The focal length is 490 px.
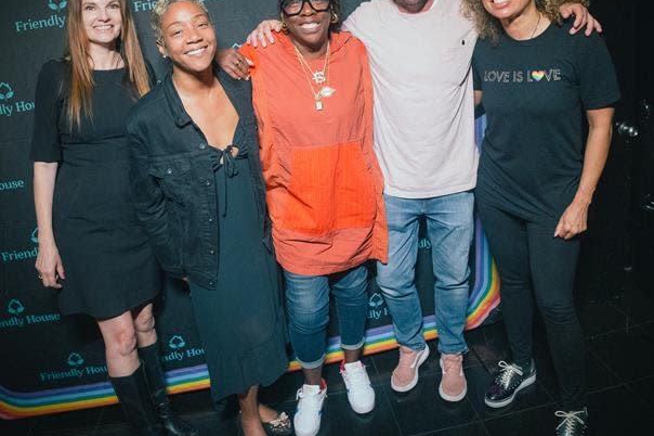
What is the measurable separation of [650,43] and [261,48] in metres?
2.25

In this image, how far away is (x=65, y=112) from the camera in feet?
6.05

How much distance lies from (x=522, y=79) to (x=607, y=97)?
298 mm

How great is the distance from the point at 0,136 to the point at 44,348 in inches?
45.0

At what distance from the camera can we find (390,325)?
2.84 meters

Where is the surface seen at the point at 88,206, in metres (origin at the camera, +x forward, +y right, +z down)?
(1.92, -0.96, -0.05)

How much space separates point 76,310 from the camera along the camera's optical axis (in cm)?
204

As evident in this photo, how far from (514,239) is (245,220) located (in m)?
1.16

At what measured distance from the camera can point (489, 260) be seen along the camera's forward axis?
2.87 metres

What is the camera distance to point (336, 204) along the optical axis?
80.3 inches

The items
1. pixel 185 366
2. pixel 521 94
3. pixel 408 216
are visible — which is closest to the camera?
pixel 521 94

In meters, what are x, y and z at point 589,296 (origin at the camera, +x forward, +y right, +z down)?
(3.14, 1.64, 0.48)

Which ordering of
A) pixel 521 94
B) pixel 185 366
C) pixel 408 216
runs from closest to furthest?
pixel 521 94
pixel 408 216
pixel 185 366

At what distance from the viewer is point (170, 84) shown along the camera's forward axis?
1.78 metres

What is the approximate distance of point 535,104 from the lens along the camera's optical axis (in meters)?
1.84

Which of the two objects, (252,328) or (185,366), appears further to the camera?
(185,366)

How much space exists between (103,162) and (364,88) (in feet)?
3.64

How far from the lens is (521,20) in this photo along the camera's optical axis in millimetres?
1872

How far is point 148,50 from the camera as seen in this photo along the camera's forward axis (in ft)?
7.59

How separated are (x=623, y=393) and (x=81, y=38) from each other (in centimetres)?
290

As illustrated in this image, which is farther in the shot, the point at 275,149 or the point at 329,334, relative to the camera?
the point at 329,334

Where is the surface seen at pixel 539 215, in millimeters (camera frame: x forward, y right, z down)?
(1979, 850, -15)
